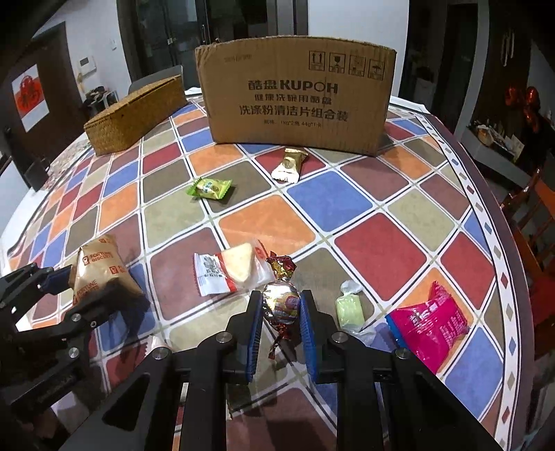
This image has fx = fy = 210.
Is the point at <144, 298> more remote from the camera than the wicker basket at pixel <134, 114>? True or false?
false
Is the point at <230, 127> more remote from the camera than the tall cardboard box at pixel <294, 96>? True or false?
true
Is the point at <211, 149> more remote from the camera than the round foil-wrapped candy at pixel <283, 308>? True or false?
true
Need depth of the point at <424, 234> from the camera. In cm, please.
~17.6 centimeters
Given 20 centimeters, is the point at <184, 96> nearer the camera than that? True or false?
false
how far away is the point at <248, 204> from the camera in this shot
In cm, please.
~20.6 centimeters
